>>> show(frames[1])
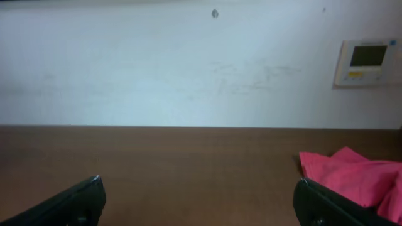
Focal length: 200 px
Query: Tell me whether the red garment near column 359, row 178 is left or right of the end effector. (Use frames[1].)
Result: right
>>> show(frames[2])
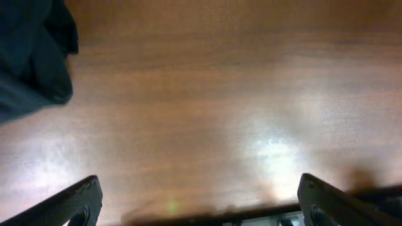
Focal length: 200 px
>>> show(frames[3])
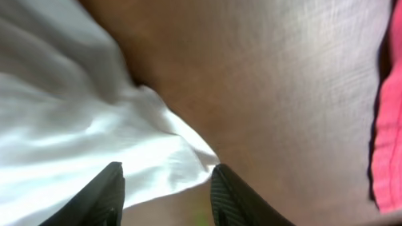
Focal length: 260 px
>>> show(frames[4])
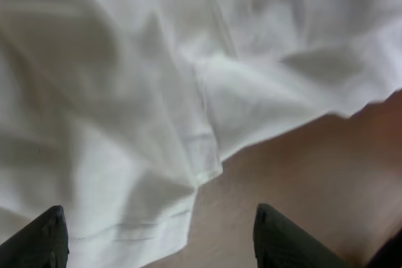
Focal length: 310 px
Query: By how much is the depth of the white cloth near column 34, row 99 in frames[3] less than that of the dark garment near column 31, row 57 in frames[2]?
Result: 5.1 centimetres
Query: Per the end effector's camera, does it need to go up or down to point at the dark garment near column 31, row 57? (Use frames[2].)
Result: up
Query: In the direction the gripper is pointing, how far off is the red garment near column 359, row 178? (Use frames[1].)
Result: around 20.7 centimetres
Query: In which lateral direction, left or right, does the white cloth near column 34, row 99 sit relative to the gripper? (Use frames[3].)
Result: left
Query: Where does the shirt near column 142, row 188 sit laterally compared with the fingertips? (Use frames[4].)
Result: 1.1 centimetres left
